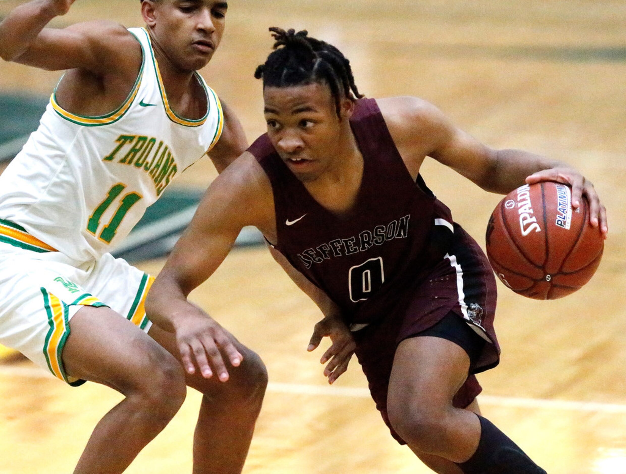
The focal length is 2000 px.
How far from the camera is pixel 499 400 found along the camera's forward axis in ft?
32.1

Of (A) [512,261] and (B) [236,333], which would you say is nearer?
(A) [512,261]

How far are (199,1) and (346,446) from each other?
2.61 meters

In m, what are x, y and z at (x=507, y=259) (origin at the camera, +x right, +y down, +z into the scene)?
(0.67, 0.08, 6.94)

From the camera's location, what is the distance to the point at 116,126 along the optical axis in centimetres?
691

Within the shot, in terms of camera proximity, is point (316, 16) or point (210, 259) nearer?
point (210, 259)

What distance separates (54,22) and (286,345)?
674 inches

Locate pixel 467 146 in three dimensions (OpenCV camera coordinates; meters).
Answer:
(0.54, -0.32, 6.99)

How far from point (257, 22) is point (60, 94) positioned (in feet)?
75.4

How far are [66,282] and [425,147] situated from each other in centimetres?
131

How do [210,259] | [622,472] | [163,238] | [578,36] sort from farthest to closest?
[578,36], [163,238], [622,472], [210,259]

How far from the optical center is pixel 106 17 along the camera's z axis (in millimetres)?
28969

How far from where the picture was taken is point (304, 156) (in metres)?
6.37

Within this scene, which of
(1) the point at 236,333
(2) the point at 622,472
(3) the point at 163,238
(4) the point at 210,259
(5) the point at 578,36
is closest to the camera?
(4) the point at 210,259

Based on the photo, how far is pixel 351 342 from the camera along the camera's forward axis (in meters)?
7.33

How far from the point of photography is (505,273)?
700 centimetres

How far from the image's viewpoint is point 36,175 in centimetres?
706

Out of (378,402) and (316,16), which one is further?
(316,16)

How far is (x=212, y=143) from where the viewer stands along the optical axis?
7.72m

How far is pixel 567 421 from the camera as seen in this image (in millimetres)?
9266

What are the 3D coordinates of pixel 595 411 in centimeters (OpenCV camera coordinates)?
(133, 82, 945)

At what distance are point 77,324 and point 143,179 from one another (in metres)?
0.87

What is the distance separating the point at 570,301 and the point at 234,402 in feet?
17.7
